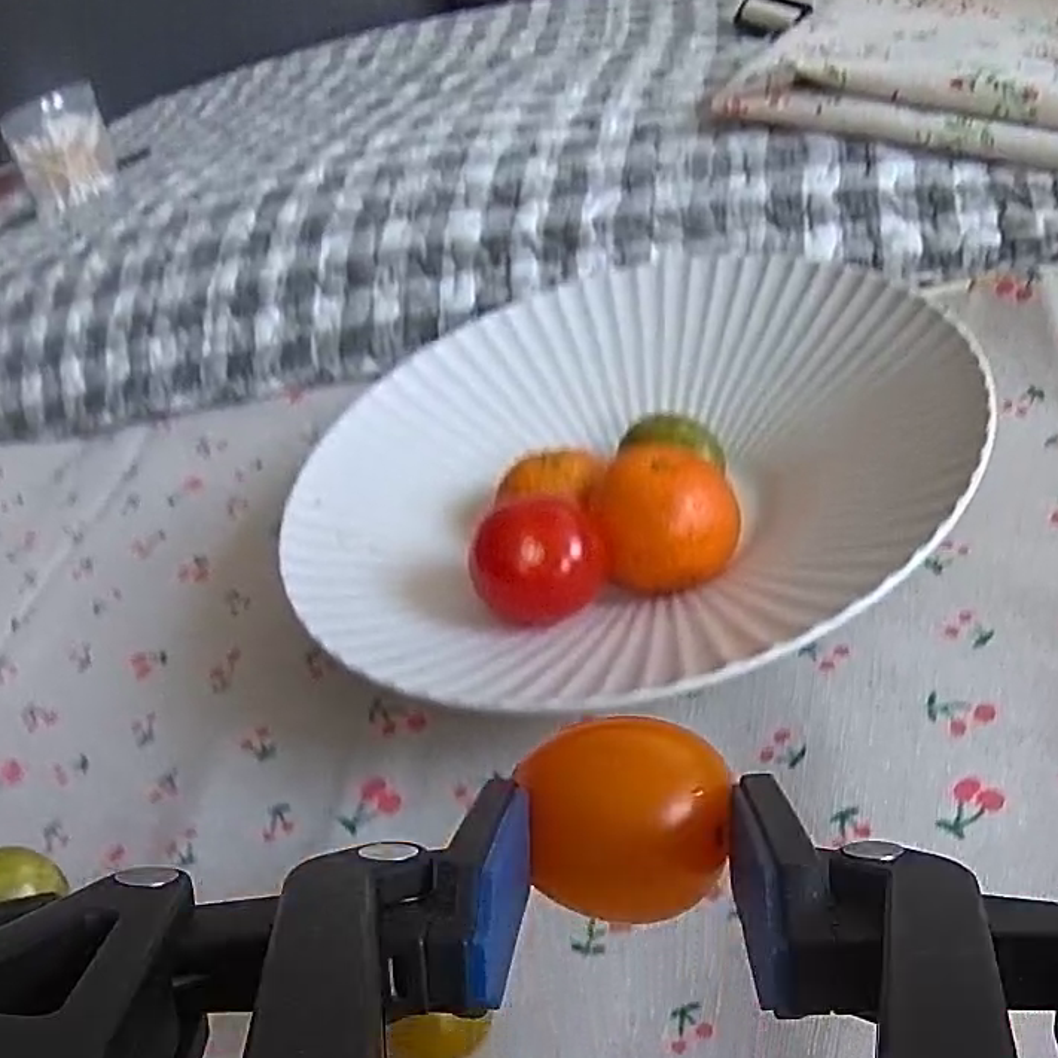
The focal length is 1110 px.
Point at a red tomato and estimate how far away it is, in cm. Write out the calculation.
Position in the image: (536, 558)
Endpoints: (469, 573), (602, 547)
Apparent span = √((602 - 469)² + (573 - 547)²) = 136 px
True span ≈ 3.6 cm
Depth = focal length × true span / apparent span = 1110 × 3.6 / 136 = 29.4 cm
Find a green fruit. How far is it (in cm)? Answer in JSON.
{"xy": [6, 874], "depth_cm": 20.1}
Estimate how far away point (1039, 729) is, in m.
0.253
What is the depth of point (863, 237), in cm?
41.2
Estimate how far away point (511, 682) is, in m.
0.265
